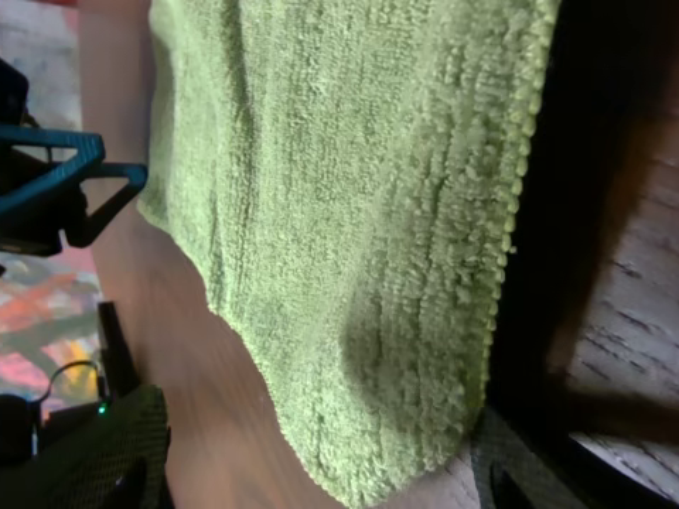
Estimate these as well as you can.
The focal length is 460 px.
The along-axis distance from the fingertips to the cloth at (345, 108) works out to 2 in.
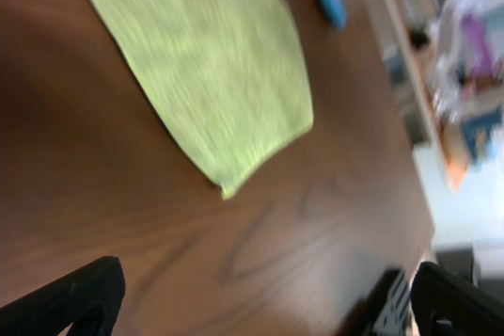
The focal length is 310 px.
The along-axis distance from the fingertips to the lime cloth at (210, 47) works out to 11 in.
